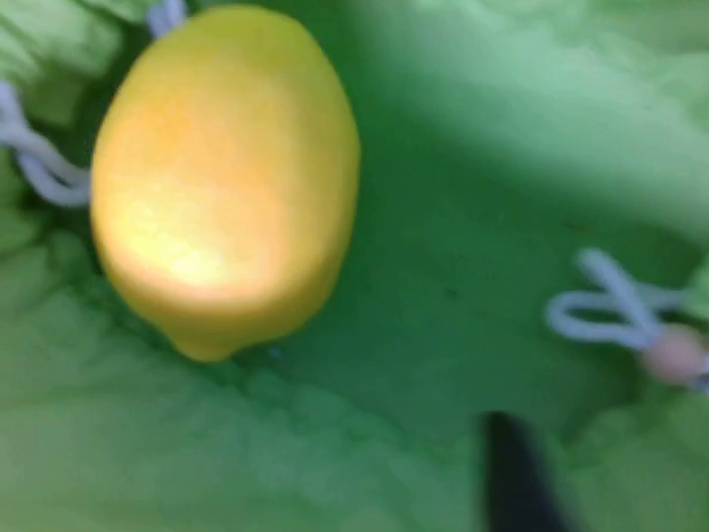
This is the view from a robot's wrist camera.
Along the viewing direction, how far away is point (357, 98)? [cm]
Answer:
Roughly 22 centimetres.
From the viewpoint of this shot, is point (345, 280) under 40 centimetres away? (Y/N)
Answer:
Y.
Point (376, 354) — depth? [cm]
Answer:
Roughly 24 centimetres.
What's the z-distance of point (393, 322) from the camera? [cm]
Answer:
Roughly 23 centimetres.
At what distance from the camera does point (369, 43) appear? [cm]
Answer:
Roughly 21 centimetres.
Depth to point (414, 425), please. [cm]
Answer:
Roughly 24 centimetres.
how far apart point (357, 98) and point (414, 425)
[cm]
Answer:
Roughly 11 centimetres.
